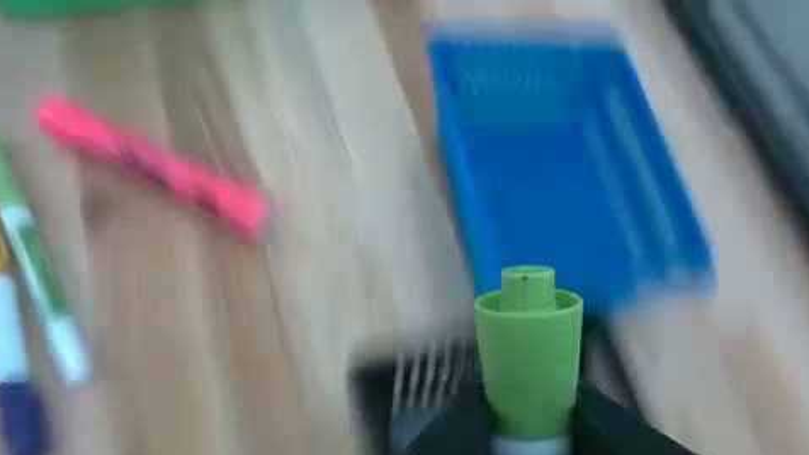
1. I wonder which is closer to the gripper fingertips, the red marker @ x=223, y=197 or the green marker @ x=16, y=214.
the red marker
